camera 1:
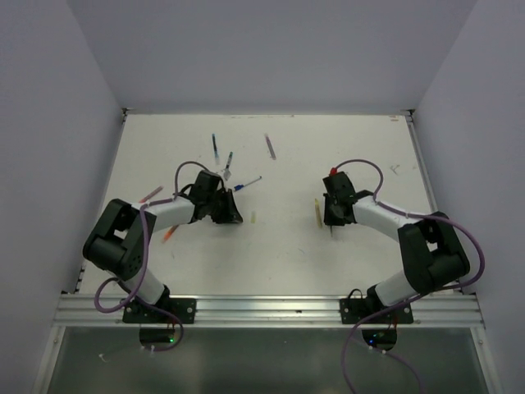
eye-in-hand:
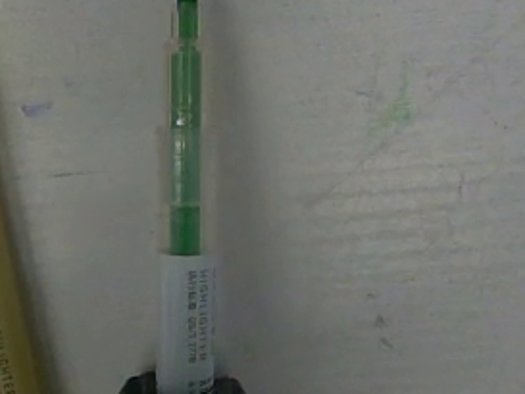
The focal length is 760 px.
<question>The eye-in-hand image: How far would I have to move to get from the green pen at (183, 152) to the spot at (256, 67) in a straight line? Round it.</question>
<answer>2 cm</answer>
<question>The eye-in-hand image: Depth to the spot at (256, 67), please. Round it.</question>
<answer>13 cm</answer>
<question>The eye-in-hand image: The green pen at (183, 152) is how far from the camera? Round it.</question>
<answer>13 cm</answer>
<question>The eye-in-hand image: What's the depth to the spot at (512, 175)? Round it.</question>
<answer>14 cm</answer>
